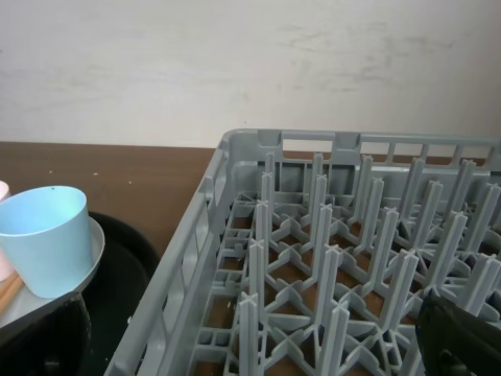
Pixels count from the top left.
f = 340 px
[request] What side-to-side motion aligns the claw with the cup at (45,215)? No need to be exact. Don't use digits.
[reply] Left one hundred eighty-five millimetres.
